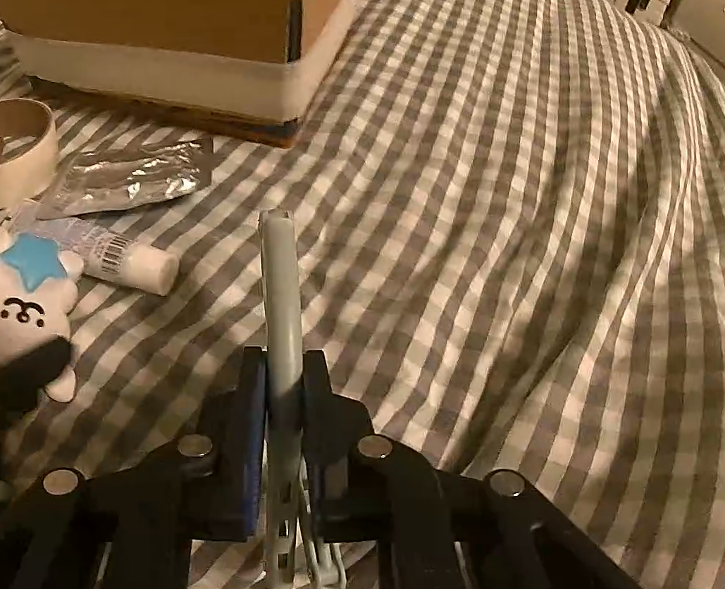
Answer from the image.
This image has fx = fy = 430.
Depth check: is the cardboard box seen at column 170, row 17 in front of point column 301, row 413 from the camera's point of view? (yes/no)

No

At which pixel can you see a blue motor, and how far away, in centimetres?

I'd need a view that shows the blue motor, and this one doesn't.

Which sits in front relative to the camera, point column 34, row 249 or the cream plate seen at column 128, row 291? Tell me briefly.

I'd need a view that shows the cream plate, and this one doesn't.

